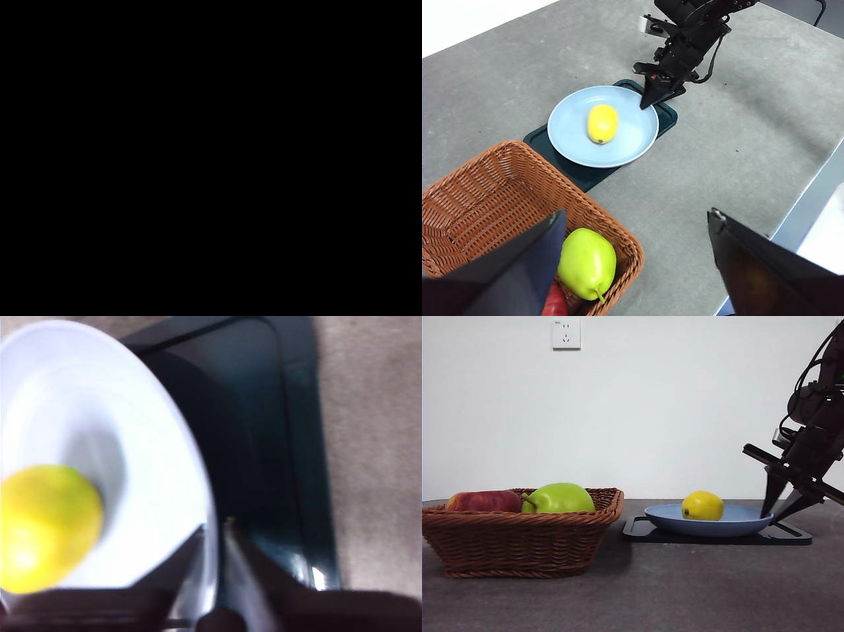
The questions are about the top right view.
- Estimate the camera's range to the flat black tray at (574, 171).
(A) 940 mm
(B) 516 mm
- B
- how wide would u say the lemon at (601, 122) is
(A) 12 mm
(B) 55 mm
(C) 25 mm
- B
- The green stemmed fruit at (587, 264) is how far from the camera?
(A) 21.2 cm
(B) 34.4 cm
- B
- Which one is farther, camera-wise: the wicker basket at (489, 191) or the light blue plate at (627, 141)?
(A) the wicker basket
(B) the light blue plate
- B
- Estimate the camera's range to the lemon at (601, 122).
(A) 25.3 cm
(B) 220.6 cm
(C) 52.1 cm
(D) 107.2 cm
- C
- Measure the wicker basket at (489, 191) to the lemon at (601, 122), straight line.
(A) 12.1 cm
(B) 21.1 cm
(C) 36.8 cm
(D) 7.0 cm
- B
